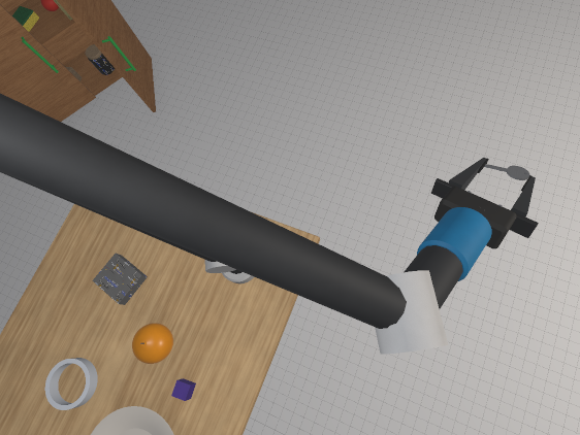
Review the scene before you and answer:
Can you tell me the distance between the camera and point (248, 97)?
5.331 ft

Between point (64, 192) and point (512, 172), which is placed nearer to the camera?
point (64, 192)

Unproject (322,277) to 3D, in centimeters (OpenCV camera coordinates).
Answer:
(2.4, 4.4, 27.3)

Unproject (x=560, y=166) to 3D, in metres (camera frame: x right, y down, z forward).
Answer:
(0.977, -0.184, 1.357)

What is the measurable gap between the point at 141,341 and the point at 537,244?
1276 millimetres

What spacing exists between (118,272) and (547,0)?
1915 mm

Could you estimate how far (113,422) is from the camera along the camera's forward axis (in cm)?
71.1

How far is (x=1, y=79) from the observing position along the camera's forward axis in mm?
1431

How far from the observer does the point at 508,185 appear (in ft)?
4.470

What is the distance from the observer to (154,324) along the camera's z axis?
2.369 feet

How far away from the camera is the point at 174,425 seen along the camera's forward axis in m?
0.707

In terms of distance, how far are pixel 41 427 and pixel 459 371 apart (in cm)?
113.7

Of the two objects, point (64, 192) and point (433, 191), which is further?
point (433, 191)

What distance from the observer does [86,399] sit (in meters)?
0.730

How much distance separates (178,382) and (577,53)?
1817mm

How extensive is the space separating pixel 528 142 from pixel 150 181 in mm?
1538

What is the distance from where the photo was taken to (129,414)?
71.1 centimetres

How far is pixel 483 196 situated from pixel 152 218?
1.374 metres

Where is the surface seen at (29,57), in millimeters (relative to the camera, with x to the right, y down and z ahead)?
(-975, -600, 1429)

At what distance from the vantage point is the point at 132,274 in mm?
780
